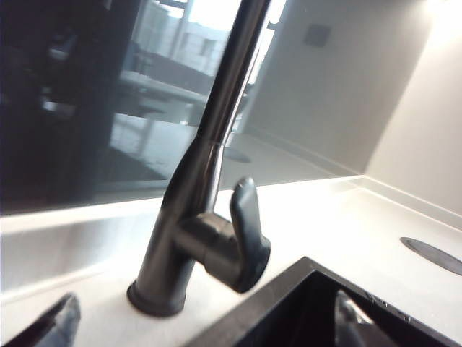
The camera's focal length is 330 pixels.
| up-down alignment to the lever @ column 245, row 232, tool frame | 3.9 cm down. |
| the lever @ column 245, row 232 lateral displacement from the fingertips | 1.3 cm right. |
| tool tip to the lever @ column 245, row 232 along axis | 8.1 cm. |
